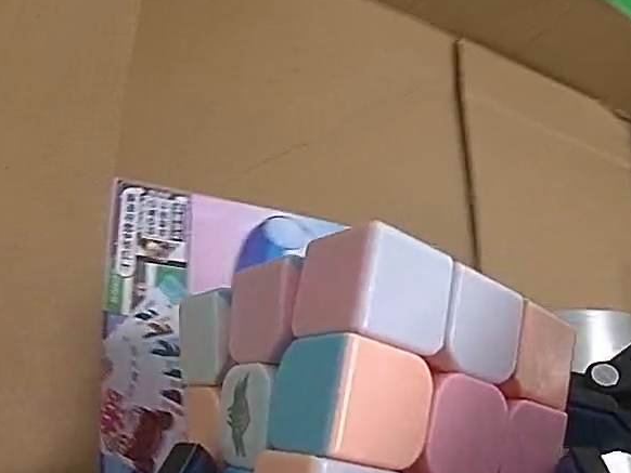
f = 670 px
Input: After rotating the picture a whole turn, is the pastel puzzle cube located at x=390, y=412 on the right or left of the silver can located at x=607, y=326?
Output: left
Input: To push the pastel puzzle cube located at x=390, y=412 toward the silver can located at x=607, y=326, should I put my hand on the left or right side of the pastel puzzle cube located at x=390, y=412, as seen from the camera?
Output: left
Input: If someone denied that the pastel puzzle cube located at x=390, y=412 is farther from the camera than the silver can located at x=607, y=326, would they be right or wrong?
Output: right
